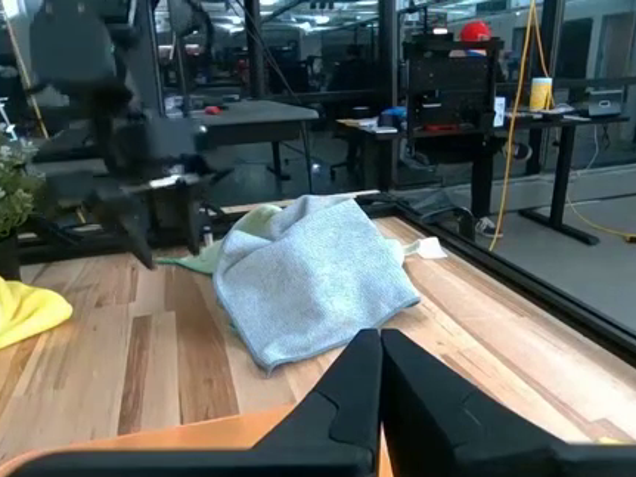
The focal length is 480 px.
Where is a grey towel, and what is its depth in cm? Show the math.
Position in the image: (310, 279)
Edges: (227, 312), (387, 242)
Apparent span = √((387 - 227)² + (312 - 242)²) = 175 px
Actual span ≈ 18.0 cm
Distance from the camera = focal length × actual span / apparent span = 480 × 18.0 / 175 = 49.4 cm
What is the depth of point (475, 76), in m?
2.335
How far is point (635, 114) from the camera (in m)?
4.076
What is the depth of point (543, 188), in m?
3.837
